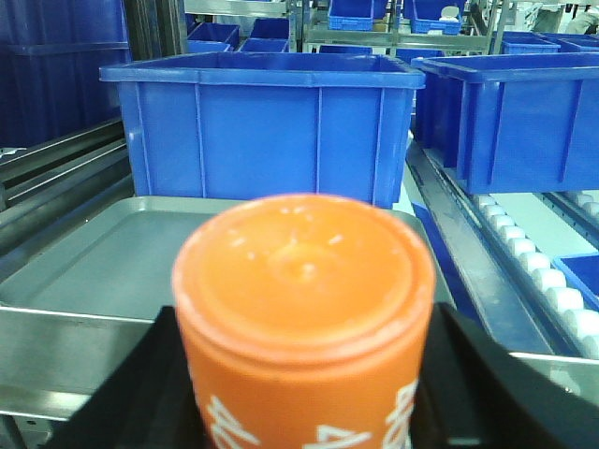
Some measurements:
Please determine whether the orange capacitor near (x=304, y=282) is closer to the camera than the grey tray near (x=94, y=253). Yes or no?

yes

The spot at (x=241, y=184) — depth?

22 in

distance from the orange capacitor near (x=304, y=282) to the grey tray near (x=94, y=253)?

17 in

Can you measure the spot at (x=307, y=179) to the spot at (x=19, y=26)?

23 in

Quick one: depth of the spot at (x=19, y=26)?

31 in

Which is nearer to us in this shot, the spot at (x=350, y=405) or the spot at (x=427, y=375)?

the spot at (x=350, y=405)

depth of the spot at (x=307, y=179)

22 in

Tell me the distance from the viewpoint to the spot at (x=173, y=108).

21 in

